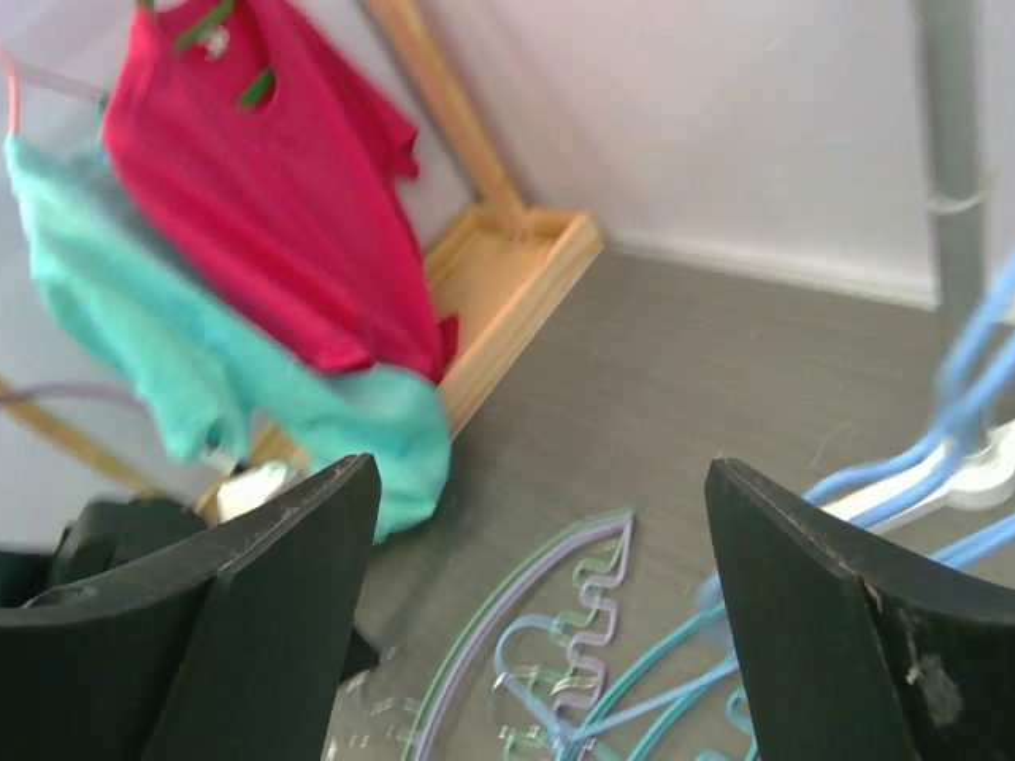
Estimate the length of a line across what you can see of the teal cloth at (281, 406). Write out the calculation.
True size ~ 35.5 cm
Edges: (22, 221), (431, 513)
Apparent size = sqrt((431 - 22)**2 + (513 - 221)**2) = 503 px
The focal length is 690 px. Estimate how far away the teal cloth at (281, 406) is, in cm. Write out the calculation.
Distance from the camera = focal length * true size / apparent size = 690 * 35.5 / 503 = 48.7 cm
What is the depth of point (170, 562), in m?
0.088
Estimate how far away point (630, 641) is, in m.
0.527
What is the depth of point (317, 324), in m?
0.533
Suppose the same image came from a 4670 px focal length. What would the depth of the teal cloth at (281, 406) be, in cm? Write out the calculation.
Distance from the camera = focal length * true size / apparent size = 4670 * 35.5 / 503 = 329.6 cm
